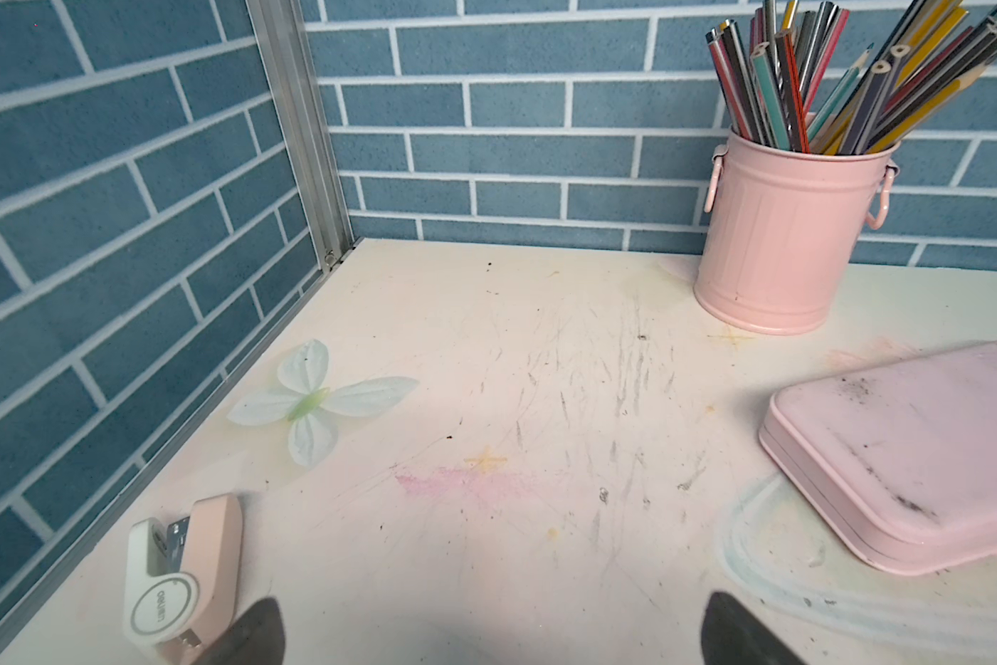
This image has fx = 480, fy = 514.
If the pink pencil cup at pixel (789,203) were slid left in the camera's view with the gripper held still, would the two get closer?
1) yes
2) no
1
If the gripper needs to retreat from the pink pencil cup at pixel (789,203), does it go right or left from the camera's viewpoint?
1) left
2) right
1
